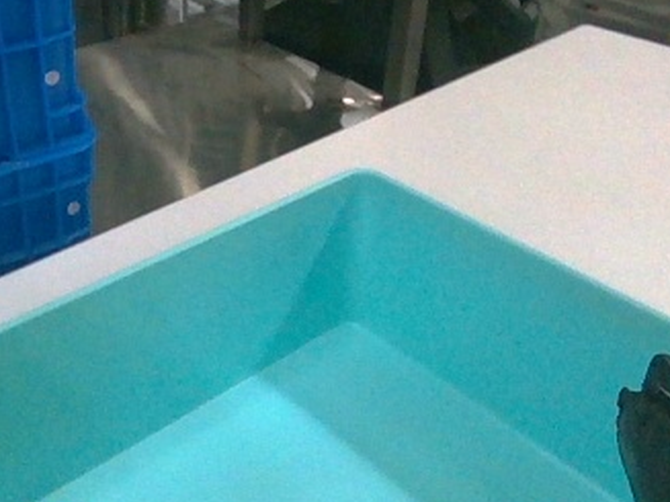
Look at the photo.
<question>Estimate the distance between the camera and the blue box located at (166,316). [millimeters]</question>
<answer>387 millimetres</answer>
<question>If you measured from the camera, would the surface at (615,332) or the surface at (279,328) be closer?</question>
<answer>The surface at (615,332)</answer>
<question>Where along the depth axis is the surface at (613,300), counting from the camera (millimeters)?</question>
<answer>375 millimetres</answer>
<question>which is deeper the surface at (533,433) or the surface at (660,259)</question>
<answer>The surface at (660,259)</answer>
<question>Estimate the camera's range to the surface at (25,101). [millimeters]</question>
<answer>538 millimetres</answer>
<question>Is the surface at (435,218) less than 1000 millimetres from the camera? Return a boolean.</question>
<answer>True</answer>
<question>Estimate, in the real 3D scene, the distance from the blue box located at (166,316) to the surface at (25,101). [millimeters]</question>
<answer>239 millimetres</answer>
